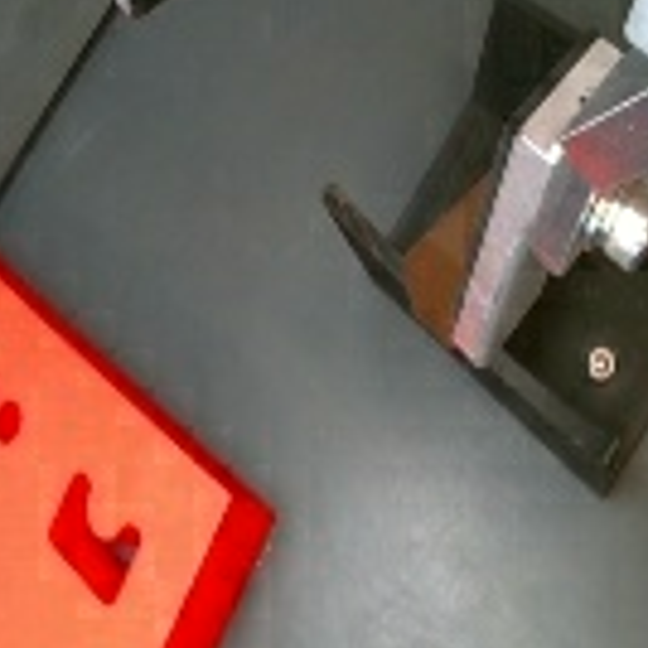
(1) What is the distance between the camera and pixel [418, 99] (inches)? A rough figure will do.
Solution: around 14 inches
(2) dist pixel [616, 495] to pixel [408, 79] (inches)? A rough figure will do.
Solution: around 7 inches
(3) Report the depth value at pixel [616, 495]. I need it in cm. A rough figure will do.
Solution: around 30 centimeters
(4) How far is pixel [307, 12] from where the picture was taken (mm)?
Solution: around 394 millimeters
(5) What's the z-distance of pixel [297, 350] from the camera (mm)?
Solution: around 357 millimeters
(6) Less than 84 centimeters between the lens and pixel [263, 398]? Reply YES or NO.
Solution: YES
